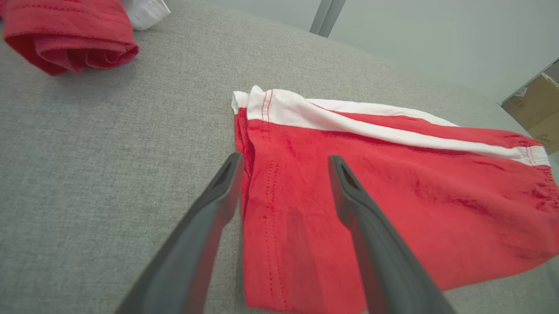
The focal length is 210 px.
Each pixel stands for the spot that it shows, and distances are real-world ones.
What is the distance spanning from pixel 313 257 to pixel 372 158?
0.317 ft

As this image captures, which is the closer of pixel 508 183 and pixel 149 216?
pixel 149 216

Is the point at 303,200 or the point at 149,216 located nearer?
the point at 149,216

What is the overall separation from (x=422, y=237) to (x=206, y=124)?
0.18 m

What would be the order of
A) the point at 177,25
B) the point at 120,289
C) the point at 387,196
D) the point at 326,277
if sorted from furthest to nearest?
the point at 177,25 > the point at 387,196 > the point at 326,277 > the point at 120,289

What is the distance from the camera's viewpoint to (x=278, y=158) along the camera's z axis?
0.15m

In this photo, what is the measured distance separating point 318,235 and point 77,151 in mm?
147

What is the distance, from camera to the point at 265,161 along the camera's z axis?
14.4 cm

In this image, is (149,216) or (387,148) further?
(387,148)

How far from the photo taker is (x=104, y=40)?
0.11 metres

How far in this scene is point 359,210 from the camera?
0.08 metres

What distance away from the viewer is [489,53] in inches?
27.23

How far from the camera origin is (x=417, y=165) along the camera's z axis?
183mm

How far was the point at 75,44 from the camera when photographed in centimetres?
10.3

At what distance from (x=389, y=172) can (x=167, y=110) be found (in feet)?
0.58

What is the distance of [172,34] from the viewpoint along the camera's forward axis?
199 millimetres

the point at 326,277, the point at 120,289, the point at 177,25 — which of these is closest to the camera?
the point at 120,289

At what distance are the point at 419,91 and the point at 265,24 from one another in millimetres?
240

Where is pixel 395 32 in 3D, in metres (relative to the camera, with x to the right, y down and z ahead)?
(0.357, -0.365, 0.639)

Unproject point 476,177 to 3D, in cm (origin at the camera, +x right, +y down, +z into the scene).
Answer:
(20.3, 2.8, 21.1)

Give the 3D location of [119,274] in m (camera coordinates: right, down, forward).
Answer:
(-0.074, 0.057, 0.095)

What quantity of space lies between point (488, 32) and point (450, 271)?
860 millimetres

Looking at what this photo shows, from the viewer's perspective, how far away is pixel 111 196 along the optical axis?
0.11 m
